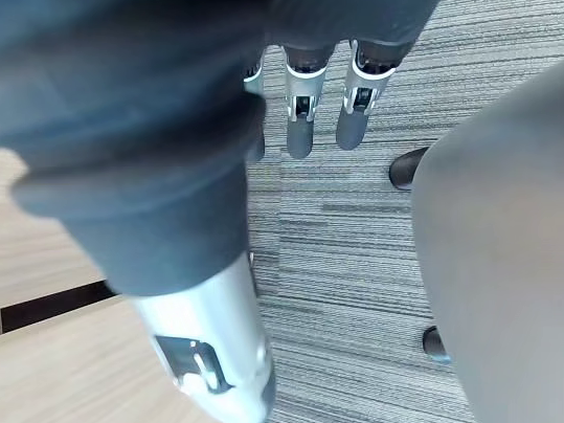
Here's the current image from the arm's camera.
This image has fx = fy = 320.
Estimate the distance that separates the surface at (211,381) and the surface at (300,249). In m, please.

about 0.613 m

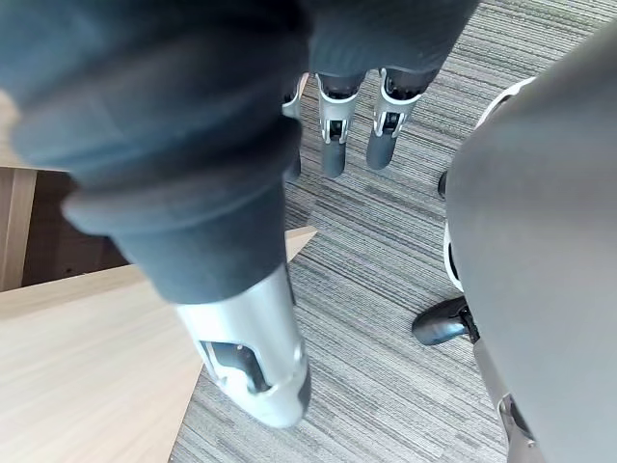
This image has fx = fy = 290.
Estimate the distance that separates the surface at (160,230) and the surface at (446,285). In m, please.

about 0.636 m

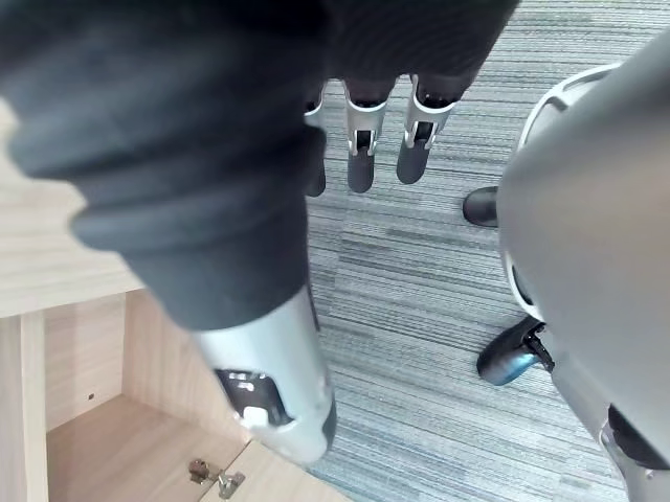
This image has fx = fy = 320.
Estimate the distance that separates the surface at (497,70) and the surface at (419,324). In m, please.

about 0.472 m

